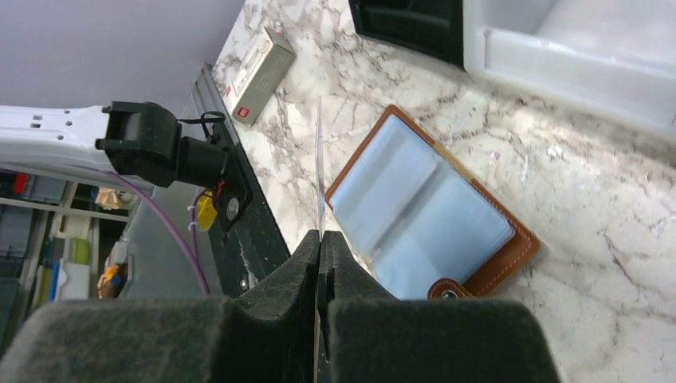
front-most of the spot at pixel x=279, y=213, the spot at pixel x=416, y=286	The spot at pixel x=416, y=286.
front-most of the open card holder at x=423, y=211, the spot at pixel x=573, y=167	The spot at pixel x=573, y=167.
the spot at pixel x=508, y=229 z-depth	18 centimetres.
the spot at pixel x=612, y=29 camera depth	18 centimetres.
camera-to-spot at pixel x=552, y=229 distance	18 centimetres.
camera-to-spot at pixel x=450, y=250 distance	21 centimetres.
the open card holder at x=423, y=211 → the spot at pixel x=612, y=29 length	14 centimetres.
